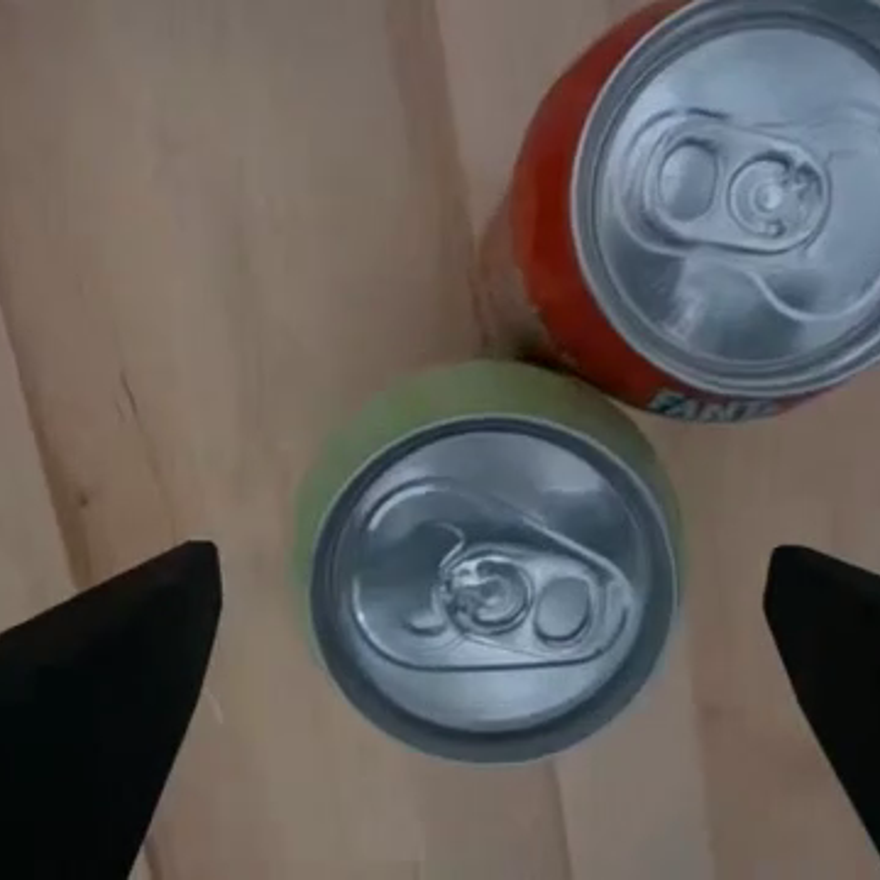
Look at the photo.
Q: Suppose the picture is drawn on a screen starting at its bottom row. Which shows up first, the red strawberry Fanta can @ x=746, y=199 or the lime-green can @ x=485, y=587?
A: The lime-green can
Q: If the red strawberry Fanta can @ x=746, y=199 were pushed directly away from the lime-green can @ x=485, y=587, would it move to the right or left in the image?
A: Right
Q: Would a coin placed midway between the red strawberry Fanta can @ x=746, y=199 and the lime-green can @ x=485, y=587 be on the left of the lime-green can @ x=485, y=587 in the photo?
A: No
